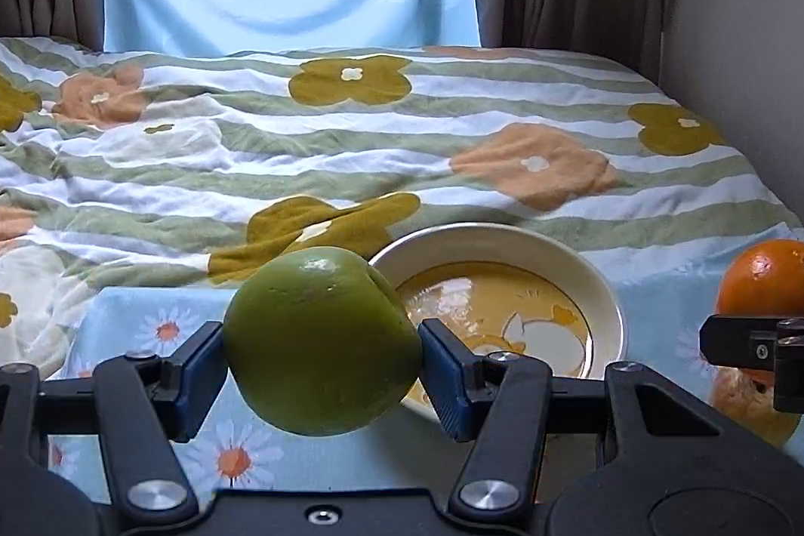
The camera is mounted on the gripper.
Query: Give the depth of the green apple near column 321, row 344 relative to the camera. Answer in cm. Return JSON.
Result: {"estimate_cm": 12.8}
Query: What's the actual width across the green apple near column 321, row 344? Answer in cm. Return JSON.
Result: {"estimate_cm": 4.6}
